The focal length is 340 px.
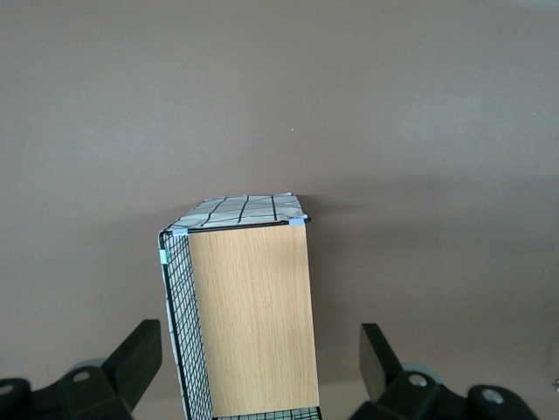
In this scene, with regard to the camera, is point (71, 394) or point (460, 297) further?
point (460, 297)

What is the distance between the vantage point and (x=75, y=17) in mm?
510

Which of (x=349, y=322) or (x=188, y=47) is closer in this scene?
(x=188, y=47)

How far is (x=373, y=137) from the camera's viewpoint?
547mm

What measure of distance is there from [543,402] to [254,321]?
2.033 ft

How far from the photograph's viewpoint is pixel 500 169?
0.562m

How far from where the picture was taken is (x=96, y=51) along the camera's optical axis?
1.694ft

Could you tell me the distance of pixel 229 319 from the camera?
40.6cm

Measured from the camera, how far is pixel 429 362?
0.632 m

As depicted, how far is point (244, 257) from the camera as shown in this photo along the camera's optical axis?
1.265 ft

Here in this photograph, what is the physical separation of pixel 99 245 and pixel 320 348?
16.56 inches

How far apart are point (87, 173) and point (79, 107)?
10.4 centimetres

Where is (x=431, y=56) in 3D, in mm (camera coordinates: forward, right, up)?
(529, 234, 248)

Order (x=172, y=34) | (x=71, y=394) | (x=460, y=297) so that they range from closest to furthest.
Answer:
(x=71, y=394) → (x=172, y=34) → (x=460, y=297)

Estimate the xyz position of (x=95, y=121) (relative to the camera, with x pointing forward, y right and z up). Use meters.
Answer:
(0.532, -0.294, 0.147)

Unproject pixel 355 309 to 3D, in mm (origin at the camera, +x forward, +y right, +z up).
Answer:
(593, 128, -166)

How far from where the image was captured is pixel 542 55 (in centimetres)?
53.5

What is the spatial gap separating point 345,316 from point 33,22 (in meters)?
0.680

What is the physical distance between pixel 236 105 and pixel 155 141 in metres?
0.141

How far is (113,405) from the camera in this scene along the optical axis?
0.280 ft

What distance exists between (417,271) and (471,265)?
0.094 m

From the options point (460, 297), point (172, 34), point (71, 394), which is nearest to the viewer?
point (71, 394)

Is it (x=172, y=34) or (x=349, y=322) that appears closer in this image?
(x=172, y=34)
